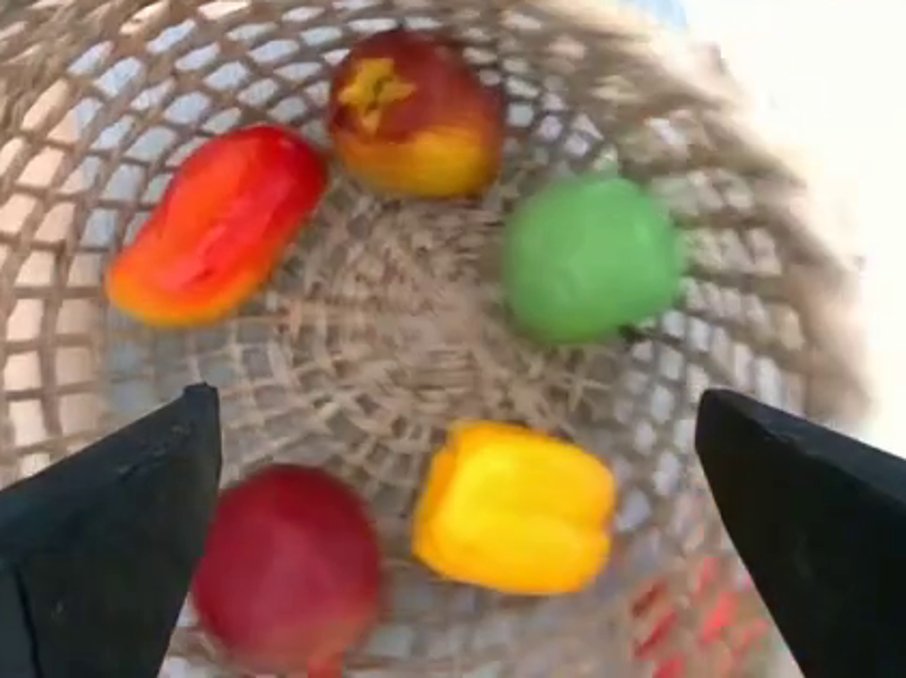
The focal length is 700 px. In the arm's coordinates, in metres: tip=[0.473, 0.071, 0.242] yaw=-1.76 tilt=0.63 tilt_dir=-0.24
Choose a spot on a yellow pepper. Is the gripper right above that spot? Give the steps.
Yellow pepper: at (517, 506)
Going straight down, the gripper lands at: (411, 466)
Gap right in the image ≈ 0.040 m
Gap up in the image ≈ -0.018 m
Image right, in the arm's axes = (cos(yaw), sin(yaw)) = (cos(-1.76), sin(-1.76)) = (-0.188, -0.982)
Image up, in the arm's axes = (-sin(yaw), cos(yaw)) = (0.982, -0.188)
Move = gap right * image right + gap up * image up = 0.040 * (-0.188, -0.982) + (-0.018) * (0.982, -0.188) = (-0.025, -0.036) m
Goal = tip + move = (0.473, 0.071) + (-0.025, -0.036) = (0.448, 0.035) m
Length of the move = sqrt((-0.025)^2 + (-0.036)^2) = 0.044 m
Lined up (within 0.02 m)? 0.044 >= 0.02, so no
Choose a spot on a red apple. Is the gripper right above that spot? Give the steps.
Red apple: at (287, 562)
Going straight down, the gripper lands at: (411, 466)
Gap right in the image ≈ -0.048 m
Gap up in the image ≈ -0.037 m
Image right, in the arm's axes = (cos(yaw), sin(yaw)) = (cos(-1.76), sin(-1.76)) = (-0.188, -0.982)
Image up, in the arm's axes = (-sin(yaw), cos(yaw)) = (0.982, -0.188)
Move = gap right * image right + gap up * image up = -0.048 * (-0.188, -0.982) + (-0.037) * (0.982, -0.188) = (-0.027, 0.054) m
Goal = tip + move = (0.473, 0.071) + (-0.027, 0.054) = (0.446, 0.125) m
Length of the move = sqrt((-0.027)^2 + 0.054^2) = 0.060 m
Lined up (within 0.02 m)? 0.060 >= 0.02, so no
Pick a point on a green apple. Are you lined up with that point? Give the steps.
Green apple: at (588, 257)
Going straight down, the gripper lands at: (411, 466)
Gap right in the image ≈ 0.072 m
Gap up in the image ≈ 0.083 m
Image right, in the arm's axes = (cos(yaw), sin(yaw)) = (cos(-1.76), sin(-1.76)) = (-0.188, -0.982)
Image up, in the arm's axes = (-sin(yaw), cos(yaw)) = (0.982, -0.188)
Move = gap right * image right + gap up * image up = 0.072 * (-0.188, -0.982) + 0.083 * (0.982, -0.188) = (0.068, -0.086) m
Goal = tip + move = (0.473, 0.071) + (0.068, -0.086) = (0.541, -0.015) m
Length of the move = sqrt(0.068^2 + (-0.086)^2) = 0.110 m
Lined up (within 0.02 m)? 0.110 >= 0.02, so no
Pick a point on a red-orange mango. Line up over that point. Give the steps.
Red-orange mango: at (216, 227)
Going straight down, the gripper lands at: (411, 466)
Gap right in the image ≈ -0.084 m
Gap up in the image ≈ 0.094 m
Image right, in the arm's axes = (cos(yaw), sin(yaw)) = (cos(-1.76), sin(-1.76)) = (-0.188, -0.982)
Image up, in the arm's axes = (-sin(yaw), cos(yaw)) = (0.982, -0.188)
Move = gap right * image right + gap up * image up = -0.084 * (-0.188, -0.982) + 0.094 * (0.982, -0.188) = (0.108, 0.065) m
Goal = tip + move = (0.473, 0.071) + (0.108, 0.065) = (0.581, 0.136) m
Length of the move = sqrt(0.108^2 + 0.065^2) = 0.126 m
Already lined up (within 0.02 m)? 0.126 >= 0.02, so no
